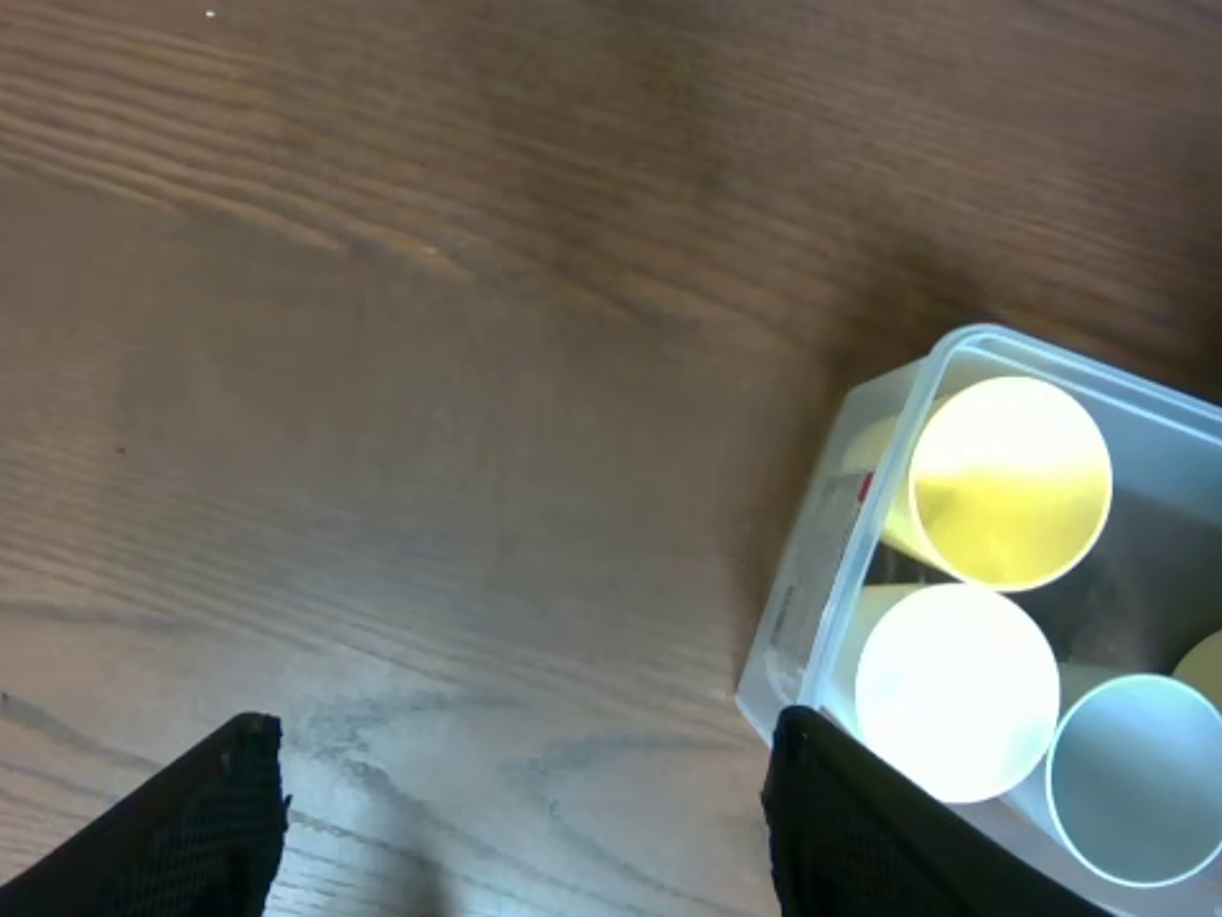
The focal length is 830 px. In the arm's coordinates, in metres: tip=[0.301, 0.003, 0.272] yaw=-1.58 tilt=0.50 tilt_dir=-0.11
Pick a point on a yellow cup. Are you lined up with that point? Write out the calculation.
Yellow cup: pixel (1001, 500)
Where the gripper would land: (470, 562)
Error right in the picture ≈ 0.210 m
Error up in the picture ≈ 0.030 m
Picture right, in the arm's axes = (cos(yaw), sin(yaw)) = (cos(-1.58), sin(-1.58)) = (-0.009, -1.000)
Picture up, in the arm's axes = (-sin(yaw), cos(yaw)) = (1.000, -0.009)
Move = error right * picture right + error up * picture up = 0.210 * (-0.009, -1.000) + 0.030 * (1.000, -0.009) = (0.028, -0.210) m
Goal = tip + move = (0.301, 0.003) + (0.028, -0.210) = (0.329, -0.207) m
Distance to move = sqrt(0.028^2 + (-0.210)^2) = 0.212 m
Lined up (within 0.02 m)? 0.212 >= 0.02, so no
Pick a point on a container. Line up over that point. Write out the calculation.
Container: pixel (1200, 564)
Where the gripper would land: (470, 562)
Error right in the picture ≈ 0.347 m
Error up in the picture ≈ 0.001 m
Picture right, in the arm's axes = (cos(yaw), sin(yaw)) = (cos(-1.58), sin(-1.58)) = (-0.009, -1.000)
Picture up, in the arm's axes = (-sin(yaw), cos(yaw)) = (1.000, -0.009)
Move = error right * picture right + error up * picture up = 0.347 * (-0.009, -1.000) + 0.001 * (1.000, -0.009) = (-0.002, -0.347) m
Goal = tip + move = (0.301, 0.003) + (-0.002, -0.347) = (0.299, -0.344) m
Distance to move = sqrt((-0.002)^2 + (-0.347)^2) = 0.347 m
Lined up already (within 0.02 m)? 0.347 >= 0.02, so no
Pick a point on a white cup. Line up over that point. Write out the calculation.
White cup: pixel (945, 691)
Where the gripper would land: (470, 562)
Error right in the picture ≈ 0.170 m
Error up in the picture ≈ -0.039 m
Picture right, in the arm's axes = (cos(yaw), sin(yaw)) = (cos(-1.58), sin(-1.58)) = (-0.009, -1.000)
Picture up, in the arm's axes = (-sin(yaw), cos(yaw)) = (1.000, -0.009)
Move = error right * picture right + error up * picture up = 0.170 * (-0.009, -1.000) + (-0.039) * (1.000, -0.009) = (-0.041, -0.170) m
Goal = tip + move = (0.301, 0.003) + (-0.041, -0.170) = (0.260, -0.167) m
Distance to move = sqrt((-0.041)^2 + (-0.170)^2) = 0.175 m
Lined up already (within 0.02 m)? 0.175 >= 0.02, so no
